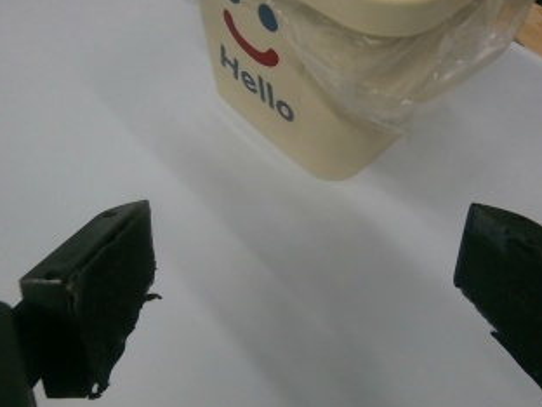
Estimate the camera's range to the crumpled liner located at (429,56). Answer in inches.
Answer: approximately 6.8 inches
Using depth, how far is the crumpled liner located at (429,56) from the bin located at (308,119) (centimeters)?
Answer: approximately 7.3 centimeters
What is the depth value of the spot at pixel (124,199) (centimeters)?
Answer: approximately 25.7 centimeters
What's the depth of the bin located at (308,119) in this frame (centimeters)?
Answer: approximately 22.2 centimeters
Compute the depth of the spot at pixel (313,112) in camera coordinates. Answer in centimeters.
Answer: approximately 21.3 centimeters
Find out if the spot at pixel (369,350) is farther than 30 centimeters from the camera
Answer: no
